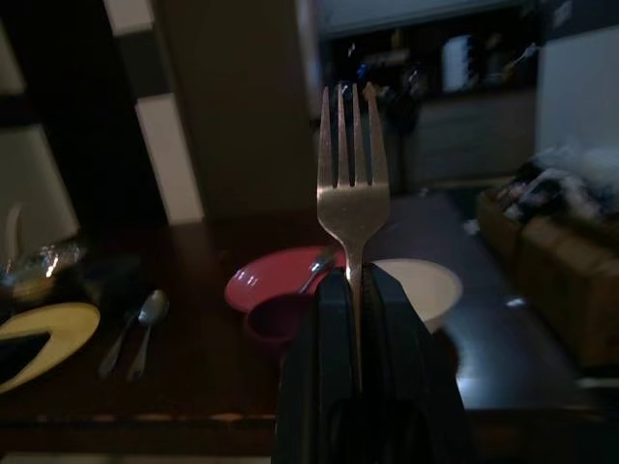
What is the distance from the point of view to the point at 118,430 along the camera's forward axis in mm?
380

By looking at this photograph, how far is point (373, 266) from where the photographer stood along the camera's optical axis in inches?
3.97

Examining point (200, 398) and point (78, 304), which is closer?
point (200, 398)

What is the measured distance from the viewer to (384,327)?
78 mm

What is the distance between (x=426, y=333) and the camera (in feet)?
0.255

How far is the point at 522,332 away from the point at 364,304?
41.1 cm

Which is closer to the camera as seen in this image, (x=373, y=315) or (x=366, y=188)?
(x=373, y=315)

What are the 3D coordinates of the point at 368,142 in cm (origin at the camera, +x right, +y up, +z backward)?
(2.0, 2.7, -12.9)

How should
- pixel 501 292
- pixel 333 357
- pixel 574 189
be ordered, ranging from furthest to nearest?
pixel 574 189, pixel 501 292, pixel 333 357

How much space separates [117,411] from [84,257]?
15.88 inches

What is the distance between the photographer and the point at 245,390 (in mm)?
395

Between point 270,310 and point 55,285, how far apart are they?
1.437 feet

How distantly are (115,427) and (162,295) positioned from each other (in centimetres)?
22.2

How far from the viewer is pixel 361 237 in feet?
0.375

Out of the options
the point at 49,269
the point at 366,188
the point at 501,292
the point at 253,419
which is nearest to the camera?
the point at 366,188

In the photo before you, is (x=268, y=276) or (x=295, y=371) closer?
(x=295, y=371)

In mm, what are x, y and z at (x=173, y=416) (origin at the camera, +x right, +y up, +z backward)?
(-130, -184, -376)

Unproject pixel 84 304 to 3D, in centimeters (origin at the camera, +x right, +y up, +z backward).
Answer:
(-34.6, -12.3, -60.3)

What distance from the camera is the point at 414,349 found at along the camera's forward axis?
73 mm

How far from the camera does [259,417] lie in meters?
0.359

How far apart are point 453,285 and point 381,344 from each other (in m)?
0.409

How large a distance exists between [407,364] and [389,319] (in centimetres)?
1.1

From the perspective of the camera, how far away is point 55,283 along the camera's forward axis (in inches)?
25.62
